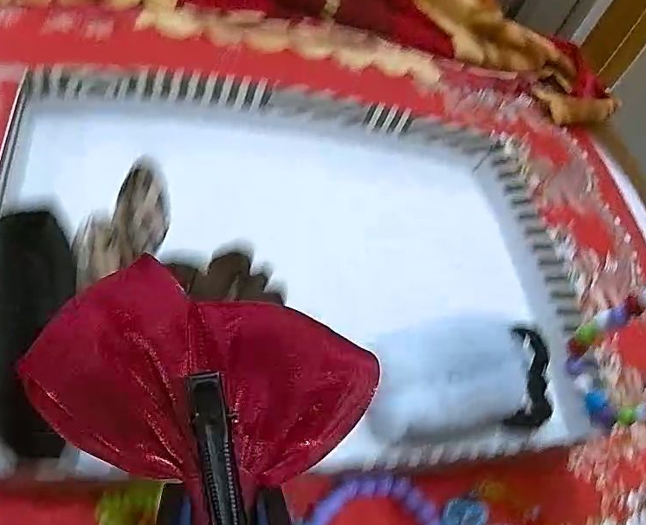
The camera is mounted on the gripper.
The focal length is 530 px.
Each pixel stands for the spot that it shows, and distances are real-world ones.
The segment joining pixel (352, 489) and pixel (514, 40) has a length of twenty-one inches.
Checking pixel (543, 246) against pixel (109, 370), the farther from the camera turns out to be pixel (543, 246).
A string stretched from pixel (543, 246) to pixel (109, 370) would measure twelve inches.
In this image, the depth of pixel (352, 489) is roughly nine inches.
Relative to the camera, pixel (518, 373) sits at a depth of ten inches.
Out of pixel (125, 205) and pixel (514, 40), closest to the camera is pixel (125, 205).
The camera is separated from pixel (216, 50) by sixteen inches.
